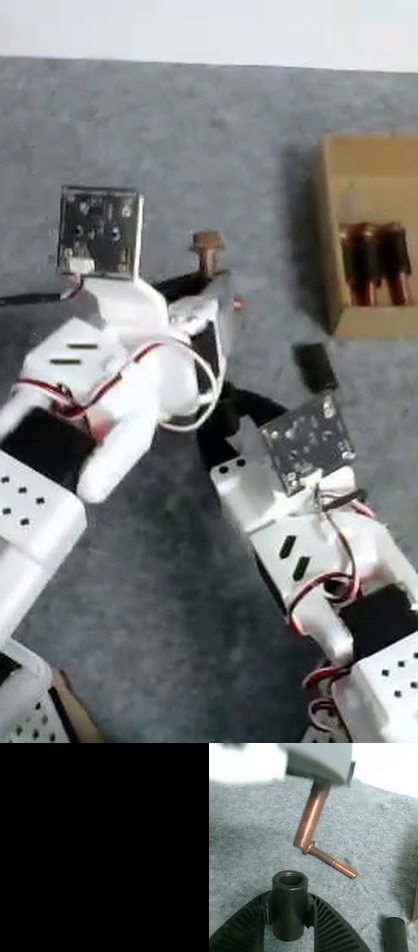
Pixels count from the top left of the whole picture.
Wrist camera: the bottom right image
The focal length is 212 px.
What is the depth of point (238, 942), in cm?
8.5
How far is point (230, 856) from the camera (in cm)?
25.2
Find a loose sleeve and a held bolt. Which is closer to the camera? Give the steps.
Loose sleeve: at (395, 937), depth ≈ 18.4 cm
Held bolt: at (309, 814), depth ≈ 10.5 cm
Compare the depths: 10.5 < 18.4
Answer: held bolt
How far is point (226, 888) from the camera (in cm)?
21.9
